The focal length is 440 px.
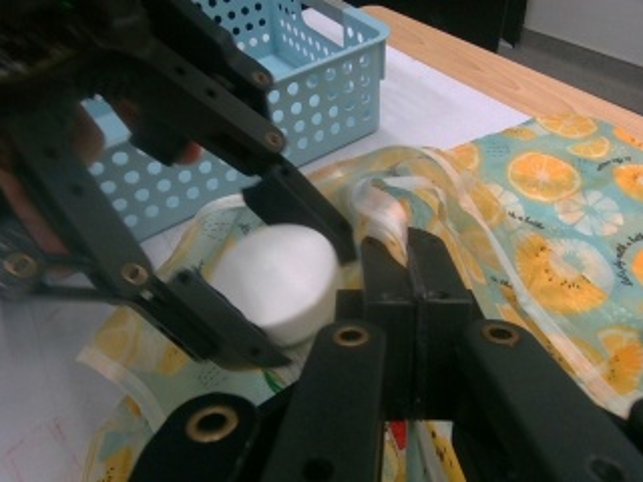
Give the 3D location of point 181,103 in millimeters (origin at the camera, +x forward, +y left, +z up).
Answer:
(134, 41, 41)

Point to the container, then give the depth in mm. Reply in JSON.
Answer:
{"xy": [276, 280], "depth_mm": 114}

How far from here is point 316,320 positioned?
10.8cm

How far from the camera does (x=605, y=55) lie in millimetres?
1479

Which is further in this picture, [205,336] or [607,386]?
[607,386]

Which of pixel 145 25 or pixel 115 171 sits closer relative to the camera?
pixel 145 25

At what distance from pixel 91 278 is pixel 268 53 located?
0.44m

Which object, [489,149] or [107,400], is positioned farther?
[489,149]

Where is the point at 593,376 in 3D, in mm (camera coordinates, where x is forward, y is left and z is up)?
(210, -139, -69)

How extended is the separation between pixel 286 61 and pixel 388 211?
0.41m

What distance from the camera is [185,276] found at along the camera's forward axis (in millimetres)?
100

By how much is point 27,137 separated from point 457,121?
13.10 inches

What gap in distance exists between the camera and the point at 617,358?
215mm

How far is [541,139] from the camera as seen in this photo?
1.078 ft

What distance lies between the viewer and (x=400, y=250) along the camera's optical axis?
9.9cm

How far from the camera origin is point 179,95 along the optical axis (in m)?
0.13

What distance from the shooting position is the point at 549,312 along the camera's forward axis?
9.34 inches

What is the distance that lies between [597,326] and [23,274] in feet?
0.84
